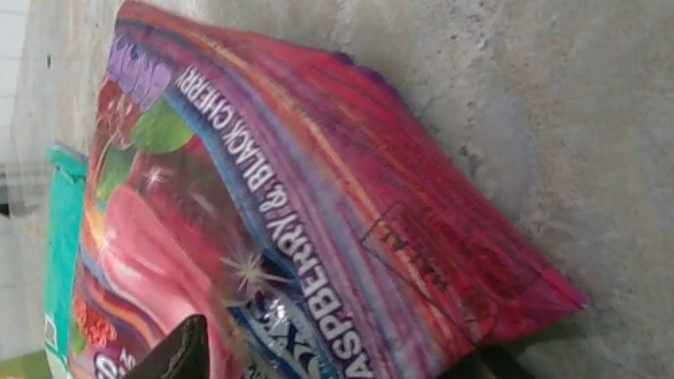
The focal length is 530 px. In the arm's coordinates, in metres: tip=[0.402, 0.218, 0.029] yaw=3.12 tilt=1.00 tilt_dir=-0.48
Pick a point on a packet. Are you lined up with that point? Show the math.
Packet: at (273, 198)
Going straight down, the gripper lands at: (326, 343)
Gap right in the picture ≈ 0.001 m
Gap up in the picture ≈ 0.028 m
Picture right, in the arm's axes = (cos(yaw), sin(yaw)) = (cos(3.12), sin(3.12)) = (-1.000, 0.022)
Picture up, in the arm's axes = (-sin(yaw), cos(yaw)) = (-0.022, -1.000)
Move = gap right × picture right + gap up × picture up = 0.001 × (-1.000, 0.022) + 0.028 × (-0.022, -1.000) = (-0.002, -0.028) m
Target = tip + move = (0.402, 0.218) + (-0.002, -0.028) = (0.400, 0.190) m
Distance to move = √((-0.002)² + (-0.028)²) = 0.028 m
Lined up (within 0.02 m)? 0.028 ≥ 0.02, so no
